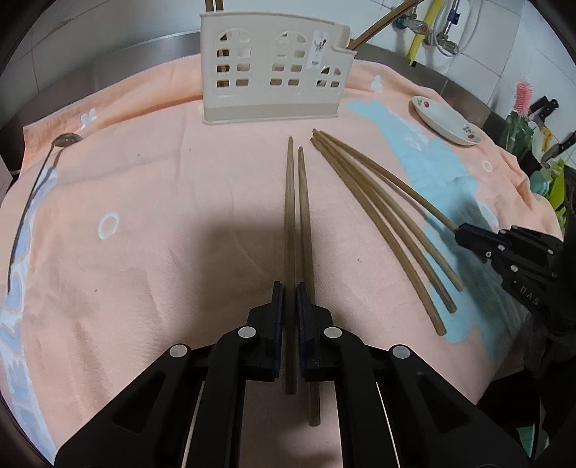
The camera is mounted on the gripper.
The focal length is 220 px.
Q1. Farther one, the surface at (314, 48) or the surface at (404, 328)?
A1. the surface at (314, 48)

Q2. What's the camera depth reading for the surface at (281, 299)?
A2. about 104 mm

Q3. Depth-wise, the surface at (233, 75) or the surface at (225, 238): which comes first?
A3. the surface at (225, 238)

Q4. How far is the surface at (344, 260) from me, looking through this camera?
A4. about 159 mm

Q5. What depth does the camera see the surface at (476, 288) at?
A5. about 160 mm

Q6. Please compute the straight-line distance between the surface at (476, 288) and the surface at (281, 299).
A6. about 203 mm

